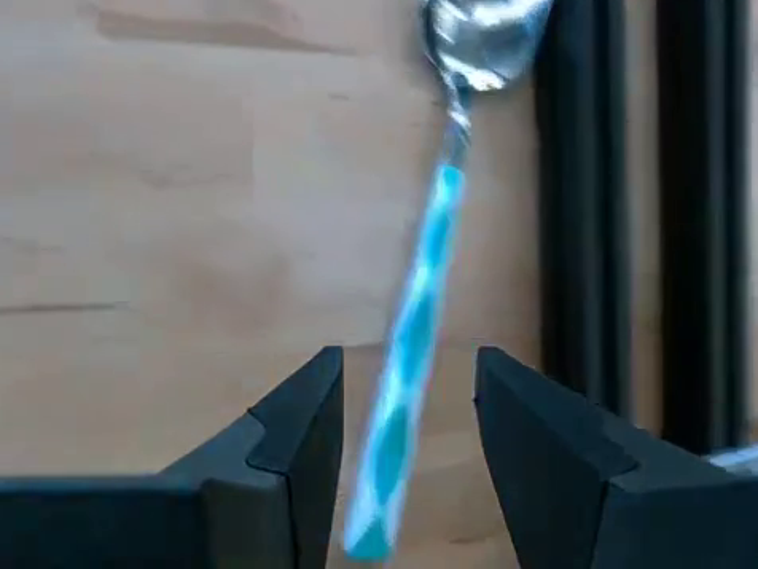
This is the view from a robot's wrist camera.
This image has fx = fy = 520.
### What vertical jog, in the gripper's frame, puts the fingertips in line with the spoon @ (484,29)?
74 mm up

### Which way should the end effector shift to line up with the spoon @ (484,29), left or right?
right

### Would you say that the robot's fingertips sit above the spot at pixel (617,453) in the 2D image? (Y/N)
Y

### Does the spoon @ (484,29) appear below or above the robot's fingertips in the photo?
above

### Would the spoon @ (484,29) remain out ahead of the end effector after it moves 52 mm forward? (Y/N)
Y

